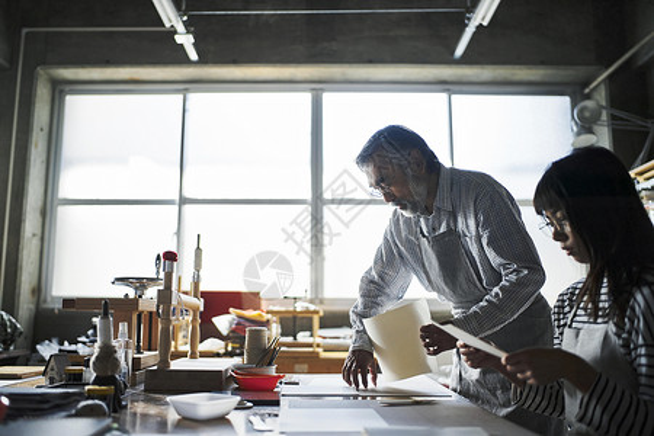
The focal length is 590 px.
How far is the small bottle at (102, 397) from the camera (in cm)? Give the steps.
Edge pixels: (85, 395), (114, 395)
Actual size ≈ 5.3 cm
Apparent size = 114 - 85 = 29 px
Distance from the camera = focal length × actual size / apparent size = 590 × 5.3 / 29 = 107.8 cm
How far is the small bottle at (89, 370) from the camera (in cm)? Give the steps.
Edge pixels: (89, 356), (87, 384)
Actual size ≈ 7.0 cm
Apparent size = √((89 - 87)² + (384 - 356)²) = 28 px
Distance from the camera = focal length × actual size / apparent size = 590 × 7.0 / 28 = 147.5 cm
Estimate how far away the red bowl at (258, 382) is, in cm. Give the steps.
Edge pixels: (232, 377), (284, 377)
Actual size ≈ 13.0 cm
Apparent size = 284 - 232 = 52 px
Distance from the camera = focal length × actual size / apparent size = 590 × 13.0 / 52 = 147.5 cm
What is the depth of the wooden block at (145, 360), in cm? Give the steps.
Edge pixels: (132, 363), (158, 357)
Actual size ≈ 7.7 cm
Apparent size = √((158 - 132)² + (363 - 357)²) = 27 px
Distance from the camera = focal length × actual size / apparent size = 590 × 7.7 / 27 = 168.3 cm
